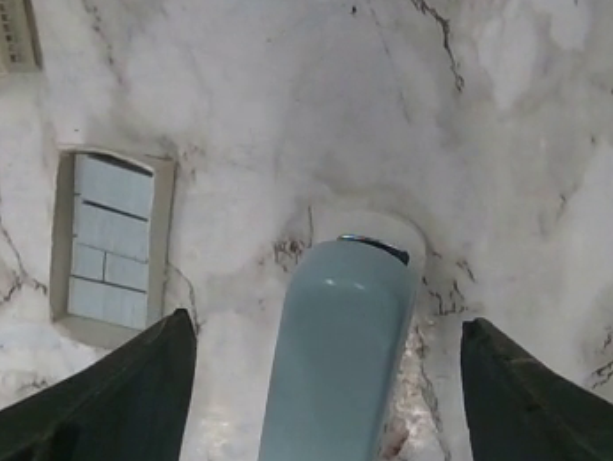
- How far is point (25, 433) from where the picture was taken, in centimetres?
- 8.7 centimetres
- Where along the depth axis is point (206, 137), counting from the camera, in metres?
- 0.200 metres
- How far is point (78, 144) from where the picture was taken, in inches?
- 8.3 inches
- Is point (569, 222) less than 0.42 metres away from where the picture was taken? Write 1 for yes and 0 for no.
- 1
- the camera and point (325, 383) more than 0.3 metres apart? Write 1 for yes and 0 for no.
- 0
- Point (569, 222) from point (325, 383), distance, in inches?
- 3.1 inches
